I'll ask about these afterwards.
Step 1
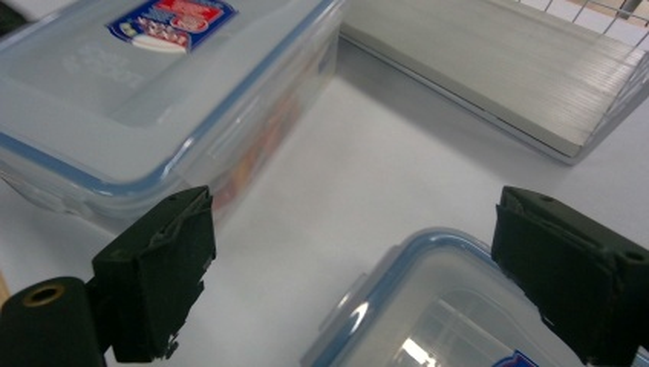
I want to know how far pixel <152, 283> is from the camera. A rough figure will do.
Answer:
6 cm
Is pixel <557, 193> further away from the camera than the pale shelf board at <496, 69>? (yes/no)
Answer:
No
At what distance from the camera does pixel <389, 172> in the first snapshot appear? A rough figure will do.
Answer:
20 cm
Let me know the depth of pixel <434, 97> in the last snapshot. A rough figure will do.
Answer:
25 cm
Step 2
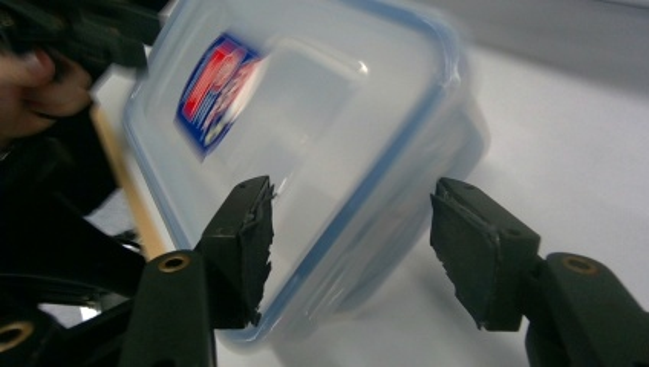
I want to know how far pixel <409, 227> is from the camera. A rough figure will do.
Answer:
16 cm
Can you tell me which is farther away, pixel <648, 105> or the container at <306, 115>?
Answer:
The container at <306, 115>
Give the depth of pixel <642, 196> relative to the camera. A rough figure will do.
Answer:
13 cm
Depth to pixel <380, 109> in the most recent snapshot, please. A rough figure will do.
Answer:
19 cm
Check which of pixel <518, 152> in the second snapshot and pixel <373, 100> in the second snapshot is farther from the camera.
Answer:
Pixel <373, 100> in the second snapshot
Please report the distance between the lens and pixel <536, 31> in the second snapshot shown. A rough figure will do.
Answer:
17 cm
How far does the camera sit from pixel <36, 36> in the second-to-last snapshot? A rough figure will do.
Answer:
16 cm
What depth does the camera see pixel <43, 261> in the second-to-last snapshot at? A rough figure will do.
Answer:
16 cm
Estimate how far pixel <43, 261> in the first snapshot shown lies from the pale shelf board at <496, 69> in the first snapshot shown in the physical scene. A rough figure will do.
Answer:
30 cm
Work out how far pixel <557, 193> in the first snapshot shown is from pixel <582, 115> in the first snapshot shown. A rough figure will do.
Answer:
6 cm
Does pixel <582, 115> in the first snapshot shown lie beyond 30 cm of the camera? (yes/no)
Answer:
No
